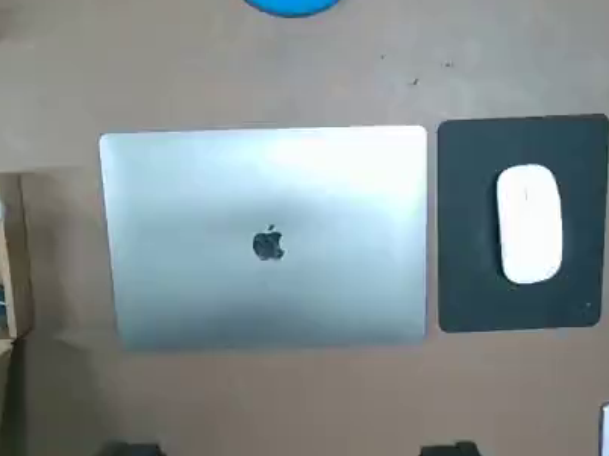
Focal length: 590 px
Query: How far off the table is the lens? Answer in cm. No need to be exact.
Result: 57
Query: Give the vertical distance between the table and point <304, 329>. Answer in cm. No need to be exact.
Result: 0
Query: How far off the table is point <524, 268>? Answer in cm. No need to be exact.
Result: 2
